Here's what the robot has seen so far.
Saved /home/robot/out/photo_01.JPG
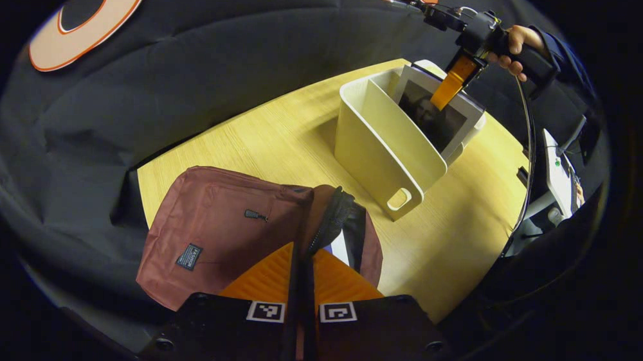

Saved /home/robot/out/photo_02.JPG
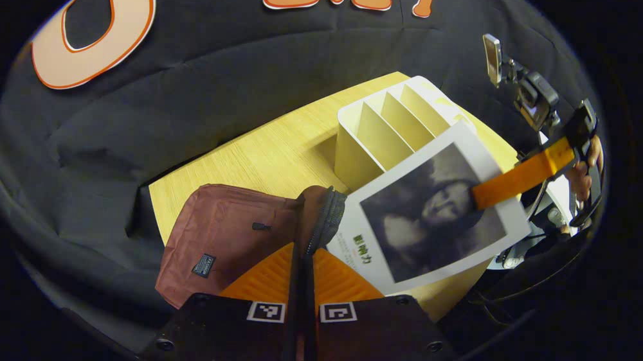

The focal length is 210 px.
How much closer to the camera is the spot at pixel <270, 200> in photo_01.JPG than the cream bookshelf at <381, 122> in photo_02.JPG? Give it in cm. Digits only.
7.7
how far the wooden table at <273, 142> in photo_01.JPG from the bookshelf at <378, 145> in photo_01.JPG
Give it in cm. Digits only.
27.4
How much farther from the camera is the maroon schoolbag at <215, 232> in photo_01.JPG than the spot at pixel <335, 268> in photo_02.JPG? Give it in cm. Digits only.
16.8
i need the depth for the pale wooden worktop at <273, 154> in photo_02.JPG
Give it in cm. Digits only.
54.7
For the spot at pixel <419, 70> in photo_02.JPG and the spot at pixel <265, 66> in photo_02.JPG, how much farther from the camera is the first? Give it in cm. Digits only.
50.2
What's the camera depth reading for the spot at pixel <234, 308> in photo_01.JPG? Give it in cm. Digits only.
6.2
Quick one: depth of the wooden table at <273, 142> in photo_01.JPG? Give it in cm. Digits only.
48.9
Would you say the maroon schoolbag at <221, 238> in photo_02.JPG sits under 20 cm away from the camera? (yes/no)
No
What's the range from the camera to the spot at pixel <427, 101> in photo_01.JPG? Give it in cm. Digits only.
30.2
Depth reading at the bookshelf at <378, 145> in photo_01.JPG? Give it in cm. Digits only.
32.0
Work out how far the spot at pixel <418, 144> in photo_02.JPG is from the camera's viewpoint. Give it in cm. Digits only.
44.2
